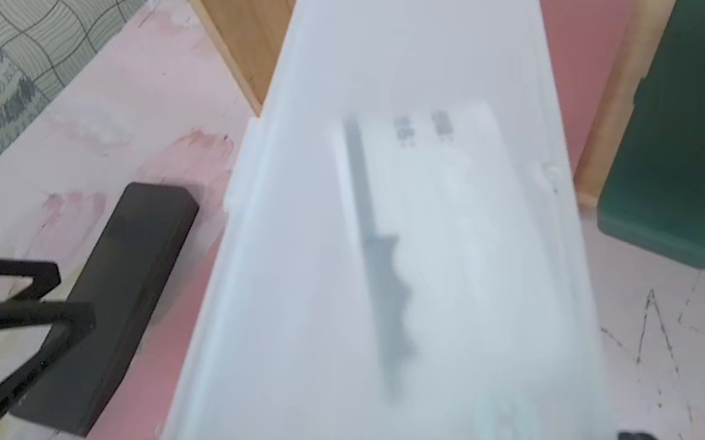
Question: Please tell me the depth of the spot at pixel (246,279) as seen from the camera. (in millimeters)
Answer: 121 mm

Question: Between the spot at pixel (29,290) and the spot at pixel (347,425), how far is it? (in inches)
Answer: 13.7 in

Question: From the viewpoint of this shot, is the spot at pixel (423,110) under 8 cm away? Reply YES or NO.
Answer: NO

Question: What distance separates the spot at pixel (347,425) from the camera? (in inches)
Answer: 4.0 in

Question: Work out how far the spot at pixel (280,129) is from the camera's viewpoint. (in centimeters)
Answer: 14.3 cm

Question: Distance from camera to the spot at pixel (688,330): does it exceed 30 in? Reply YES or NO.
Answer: NO

